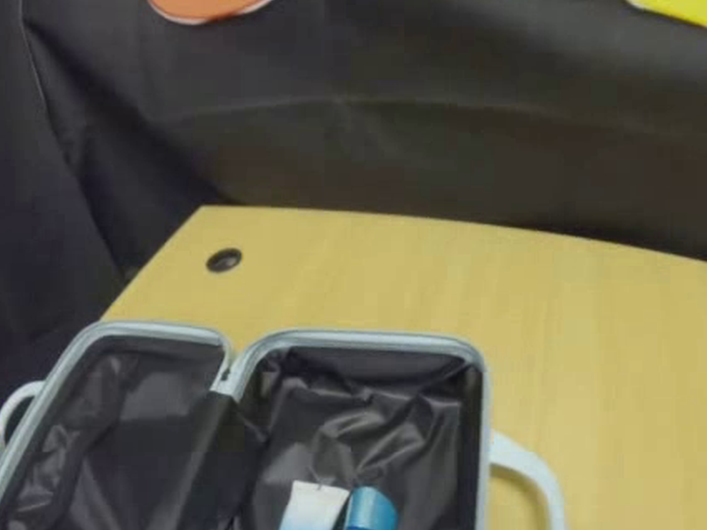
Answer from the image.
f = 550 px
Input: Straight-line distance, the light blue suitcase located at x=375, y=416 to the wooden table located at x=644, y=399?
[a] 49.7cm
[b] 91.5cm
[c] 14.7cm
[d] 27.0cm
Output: d
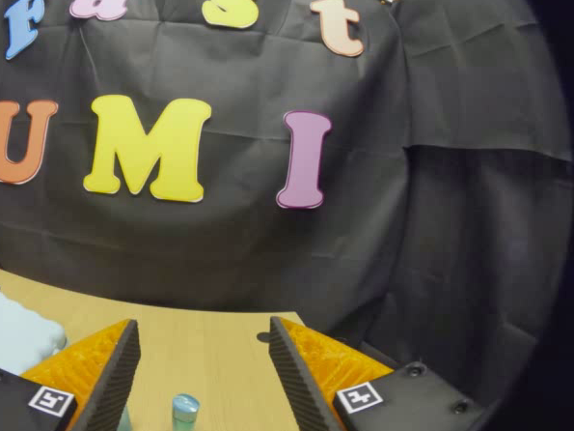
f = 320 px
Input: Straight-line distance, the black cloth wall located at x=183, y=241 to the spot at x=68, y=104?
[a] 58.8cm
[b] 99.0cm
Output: a
